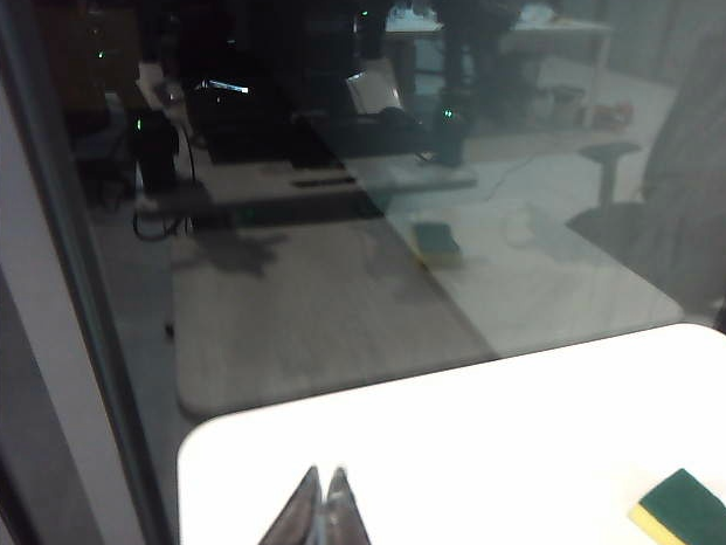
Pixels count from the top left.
Please verify whether the lens is less than 450 mm from the spot at x=588, y=436. (Y/N)
Answer: N.
Distance between the spot at x=588, y=436 and the spot at x=8, y=34 please
(in millimetres) Leave out the unit.
Answer: 604
The spot at x=406, y=522 and the spot at x=532, y=411: distance, in millimetres? Leave out the unit.
Answer: 207
Tell me how far into the scene the spot at x=429, y=496 sits, measured from the camera. (in millimetres) Leave out the unit.
Answer: 498
the depth at the spot at x=532, y=284, in millimetres? Leave out the unit.
Answer: 646
Do you think the spot at x=406, y=522 or the spot at x=8, y=34 is closer to the camera?
Answer: spot at x=8, y=34
